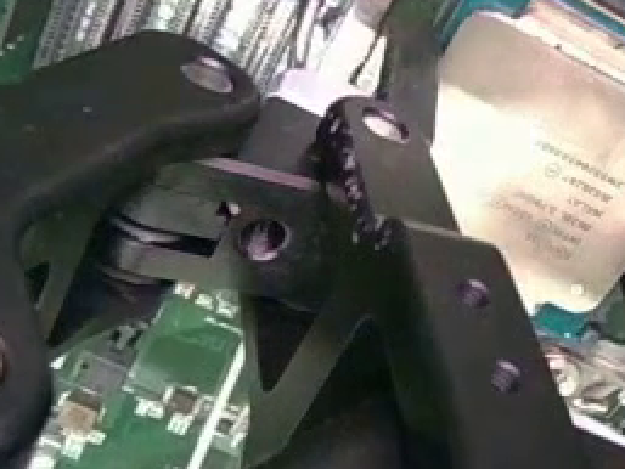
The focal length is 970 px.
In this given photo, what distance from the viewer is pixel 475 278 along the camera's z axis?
0.090m

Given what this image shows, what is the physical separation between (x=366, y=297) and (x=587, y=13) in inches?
2.52

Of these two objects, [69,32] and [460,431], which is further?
[69,32]

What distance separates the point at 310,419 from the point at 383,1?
0.231ft

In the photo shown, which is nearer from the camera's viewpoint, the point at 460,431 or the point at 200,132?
the point at 460,431

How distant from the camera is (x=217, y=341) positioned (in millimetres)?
185

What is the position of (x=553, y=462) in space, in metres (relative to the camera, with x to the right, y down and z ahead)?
(0.018, 0.018, 0.073)

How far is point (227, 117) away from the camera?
108 mm

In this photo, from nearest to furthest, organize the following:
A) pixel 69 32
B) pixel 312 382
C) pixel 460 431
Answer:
pixel 460 431 → pixel 312 382 → pixel 69 32

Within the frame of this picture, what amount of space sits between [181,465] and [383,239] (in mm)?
122

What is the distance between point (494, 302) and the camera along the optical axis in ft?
0.290

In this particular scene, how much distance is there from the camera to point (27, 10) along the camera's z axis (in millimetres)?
139

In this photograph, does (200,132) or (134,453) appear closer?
(200,132)

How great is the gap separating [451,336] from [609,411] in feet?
0.356

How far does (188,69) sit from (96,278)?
0.025 meters

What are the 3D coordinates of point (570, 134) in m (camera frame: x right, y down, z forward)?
(0.038, -0.015, 0.139)

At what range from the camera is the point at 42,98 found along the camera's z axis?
9.7 centimetres

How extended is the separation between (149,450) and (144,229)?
105 mm

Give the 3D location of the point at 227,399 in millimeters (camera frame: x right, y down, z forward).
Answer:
(-16, 32, 192)

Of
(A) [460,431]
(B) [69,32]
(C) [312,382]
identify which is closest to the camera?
(A) [460,431]

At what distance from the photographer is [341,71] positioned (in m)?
0.151

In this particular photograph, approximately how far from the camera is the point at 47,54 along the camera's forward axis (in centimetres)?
15.5

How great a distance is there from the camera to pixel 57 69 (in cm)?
10.2
